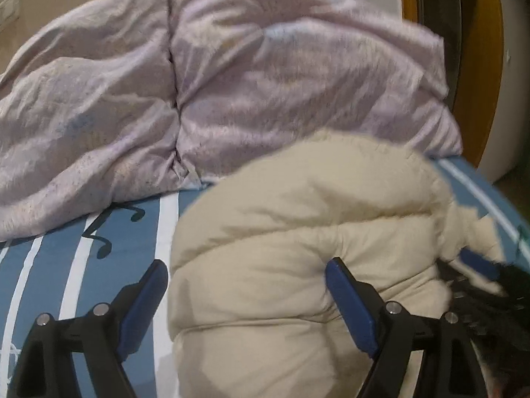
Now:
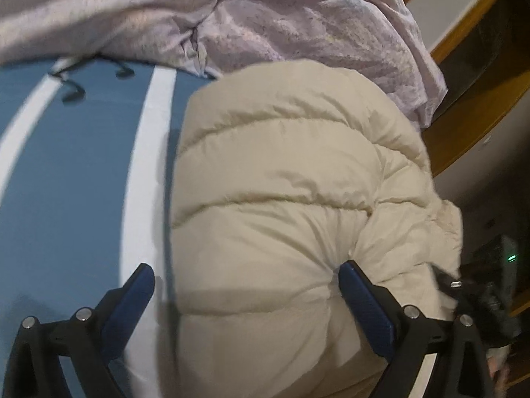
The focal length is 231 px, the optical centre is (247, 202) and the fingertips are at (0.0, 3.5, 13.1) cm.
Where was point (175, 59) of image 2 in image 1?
[172, 184]
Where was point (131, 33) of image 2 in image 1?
[124, 182]
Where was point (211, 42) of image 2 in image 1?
[191, 156]
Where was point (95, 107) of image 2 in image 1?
[121, 254]
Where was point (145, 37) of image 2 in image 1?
[137, 181]
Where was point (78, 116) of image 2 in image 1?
[110, 266]
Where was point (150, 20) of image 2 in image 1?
[132, 165]
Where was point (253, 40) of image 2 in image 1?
[222, 134]
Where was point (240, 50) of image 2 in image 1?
[217, 150]
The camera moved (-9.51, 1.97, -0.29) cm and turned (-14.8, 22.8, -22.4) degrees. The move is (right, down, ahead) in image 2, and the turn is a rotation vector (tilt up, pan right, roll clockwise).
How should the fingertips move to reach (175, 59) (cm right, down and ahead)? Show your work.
Same point in image 1: (172, 184)
Lens distortion: too large to triangulate
Estimated depth: about 23.8 cm
Right of the camera: about -9.1 cm
Down from the camera: about -17.9 cm
Offset = (right, down, depth) - fingertips = (-9.1, -17.9, 23.8) - (0.0, 3.5, 13.1) = (-9.1, -21.4, 10.7) cm
Between the fingers? no
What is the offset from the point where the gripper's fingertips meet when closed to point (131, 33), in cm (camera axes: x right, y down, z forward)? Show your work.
Same point in image 1: (124, 182)
Lens distortion: too large to triangulate
Estimated depth: about 18.1 cm
Right of the camera: about -13.1 cm
Down from the camera: about -18.9 cm
Offset = (right, down, depth) - fingertips = (-13.1, -18.9, 18.1) - (0.0, 3.5, 13.1) = (-13.1, -22.4, 5.0) cm
Between the fingers? no
